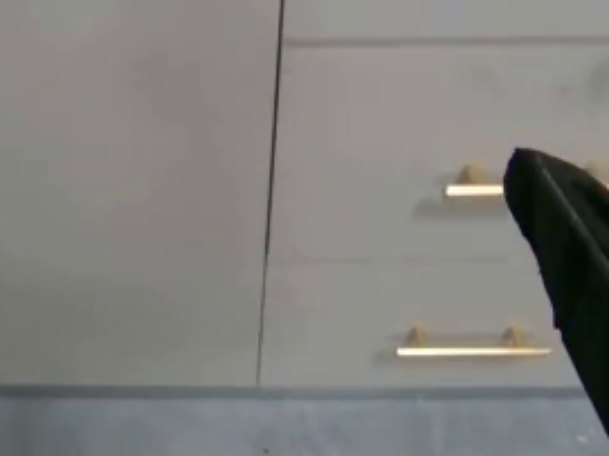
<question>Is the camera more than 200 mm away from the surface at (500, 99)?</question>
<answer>Yes</answer>
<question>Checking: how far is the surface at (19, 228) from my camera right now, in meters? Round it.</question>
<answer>Roughly 0.54 m</answer>
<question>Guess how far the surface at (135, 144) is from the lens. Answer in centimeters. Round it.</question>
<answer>Roughly 49 cm</answer>
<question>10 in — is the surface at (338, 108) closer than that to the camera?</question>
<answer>No</answer>
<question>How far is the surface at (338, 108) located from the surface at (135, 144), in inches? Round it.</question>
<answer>Roughly 5 in</answer>
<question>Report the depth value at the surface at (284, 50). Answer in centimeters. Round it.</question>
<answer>Roughly 45 cm</answer>
